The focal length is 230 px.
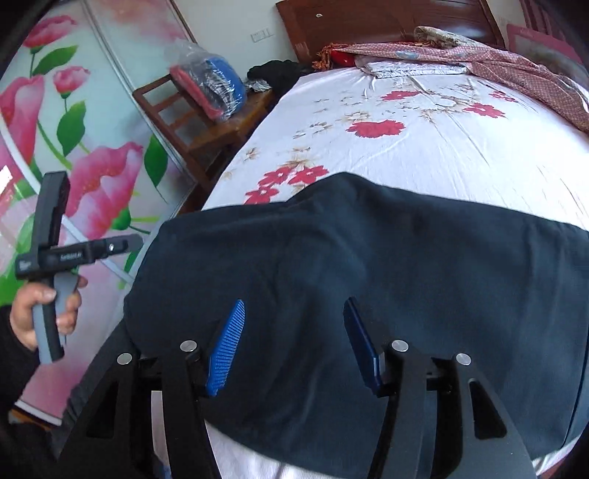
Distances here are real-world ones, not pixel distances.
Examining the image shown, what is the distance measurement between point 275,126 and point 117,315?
45.09 inches

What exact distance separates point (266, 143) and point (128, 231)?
38.86 inches

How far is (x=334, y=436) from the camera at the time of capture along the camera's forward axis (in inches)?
4.30

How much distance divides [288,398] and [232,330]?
8.2cm

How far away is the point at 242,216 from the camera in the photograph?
0.889ft

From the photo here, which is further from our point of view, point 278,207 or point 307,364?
point 278,207

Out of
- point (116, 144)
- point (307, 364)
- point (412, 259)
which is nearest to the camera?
point (307, 364)

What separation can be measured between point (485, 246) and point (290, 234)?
0.19m

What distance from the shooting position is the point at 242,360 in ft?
0.53

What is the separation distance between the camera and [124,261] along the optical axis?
3.112ft

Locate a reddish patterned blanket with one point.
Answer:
(515, 70)

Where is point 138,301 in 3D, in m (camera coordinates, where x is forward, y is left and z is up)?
(0.230, 0.195, -0.068)

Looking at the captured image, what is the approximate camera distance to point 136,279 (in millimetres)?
261

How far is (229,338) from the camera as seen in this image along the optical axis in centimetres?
9.0

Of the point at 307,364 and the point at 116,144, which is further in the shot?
the point at 116,144

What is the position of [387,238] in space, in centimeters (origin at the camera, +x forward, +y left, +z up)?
(18.7, -8.1, 0.8)

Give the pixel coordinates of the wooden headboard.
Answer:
[368, 22]

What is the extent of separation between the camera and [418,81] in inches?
20.50

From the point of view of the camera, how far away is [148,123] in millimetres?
1041
